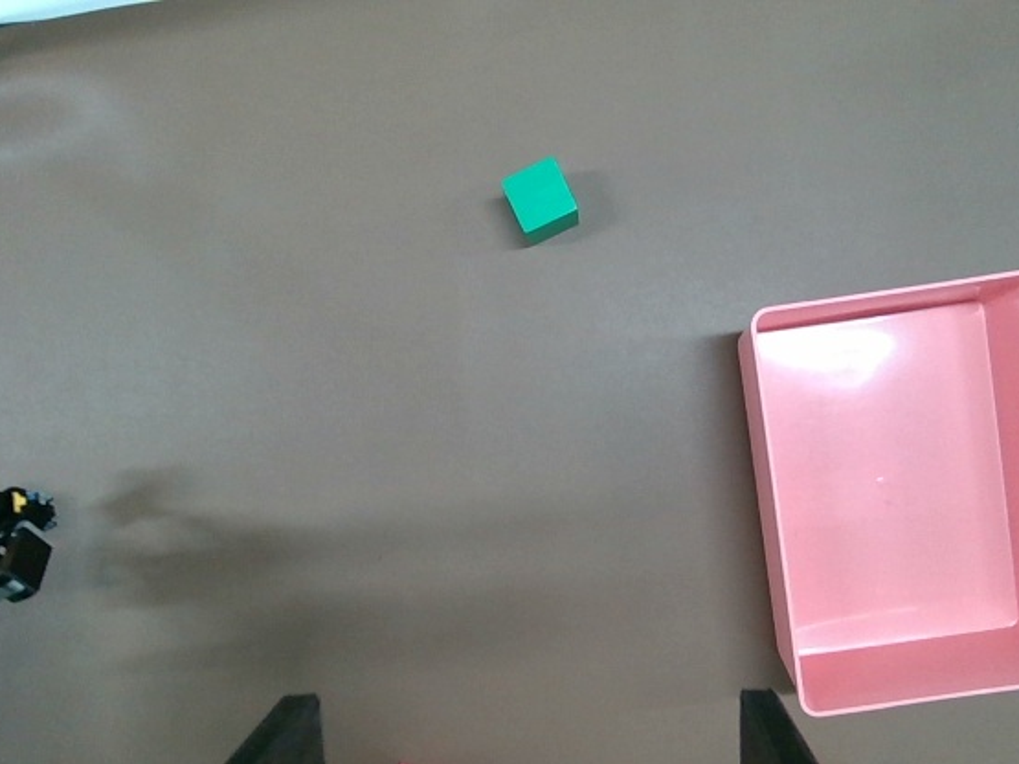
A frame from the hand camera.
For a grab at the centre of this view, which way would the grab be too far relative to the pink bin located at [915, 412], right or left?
left
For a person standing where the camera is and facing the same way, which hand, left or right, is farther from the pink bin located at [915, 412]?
left
